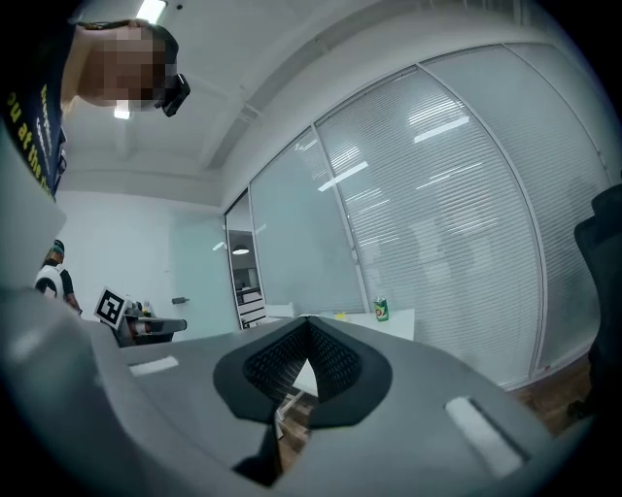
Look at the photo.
what depth is the point at (405, 147) at
A rough figure will do.
2 feet.
what depth is the point at (271, 268) at
A rough figure will do.
5 feet.
what depth is the point at (218, 203) at
A rough figure will do.
8 feet.
what depth is the point at (297, 155) at
A rough figure will do.
4 feet.
what depth is the point at (309, 240) at
A rough figure will do.
4 feet.
what depth is the point at (207, 223) at
A rough figure will do.
7 feet.
At what distance from the camera does the point at (426, 281) appear? A rough figure will do.
2 feet.
